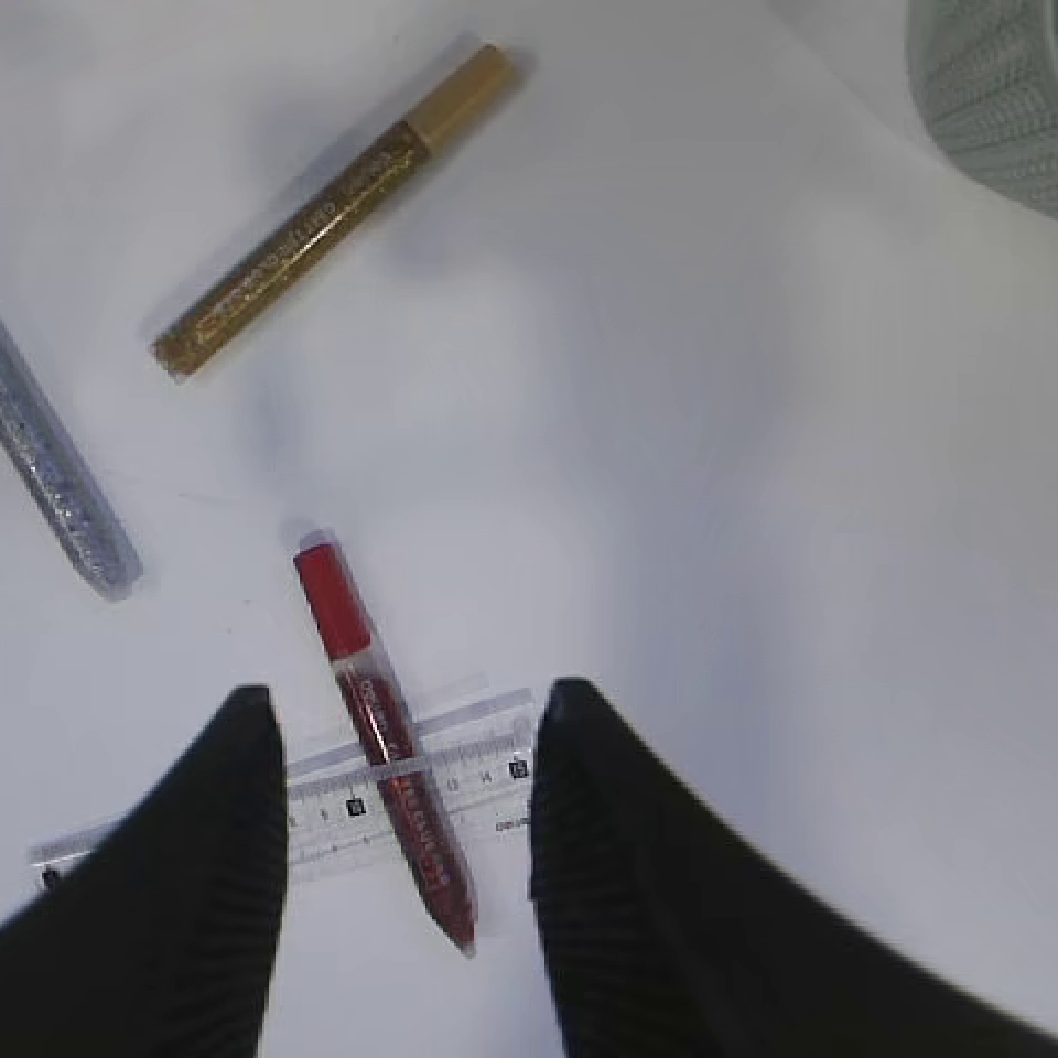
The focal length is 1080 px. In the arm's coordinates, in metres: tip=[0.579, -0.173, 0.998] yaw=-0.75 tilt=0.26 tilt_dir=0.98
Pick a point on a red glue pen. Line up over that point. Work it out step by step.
Red glue pen: at (364, 686)
Spot straight below the gripper: (419, 454)
Offset right in the picture ~ -0.016 m
Offset up in the picture ~ -0.067 m
Picture right, in the arm's axes = (cos(yaw), sin(yaw)) = (cos(-0.75), sin(-0.75)) = (0.732, -0.682)
Picture up, in the arm's axes = (-sin(yaw), cos(yaw)) = (0.682, 0.732)
Move = offset right * picture right + offset up * picture up = -0.016 * (0.732, -0.682) + (-0.067) * (0.682, 0.732) = (-0.057, -0.038) m
New position = tip + move = (0.579, -0.173) + (-0.057, -0.038) = (0.522, -0.211) m
Length of the move = sqrt((-0.057)**2 + (-0.038)**2) = 0.069 m
Lined up to begin with (within 0.02 m)? 0.069 >= 0.02, so no
